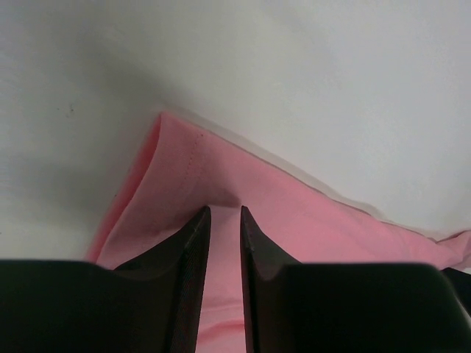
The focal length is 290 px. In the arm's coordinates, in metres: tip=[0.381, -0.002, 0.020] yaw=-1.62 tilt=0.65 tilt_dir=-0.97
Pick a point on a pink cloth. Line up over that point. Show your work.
Pink cloth: at (294, 213)
Spot straight below the gripper: (216, 204)
Gap right in the picture ≈ 0.056 m
Gap up in the picture ≈ -0.026 m
Picture right, in the arm's axes = (cos(yaw), sin(yaw)) = (cos(-1.62), sin(-1.62)) = (-0.049, -0.999)
Picture up, in the arm's axes = (-sin(yaw), cos(yaw)) = (0.999, -0.049)
Move = gap right · picture right + gap up · picture up = 0.056 · (-0.049, -0.999) + (-0.026) · (0.999, -0.049) = (-0.029, -0.055) m
New position = tip + move = (0.381, -0.002) + (-0.029, -0.055) = (0.352, -0.057) m
Length of the move = √((-0.029)² + (-0.055)²) = 0.062 m
Already lined up (within 0.02 m)? 0.062 ≥ 0.02, so no
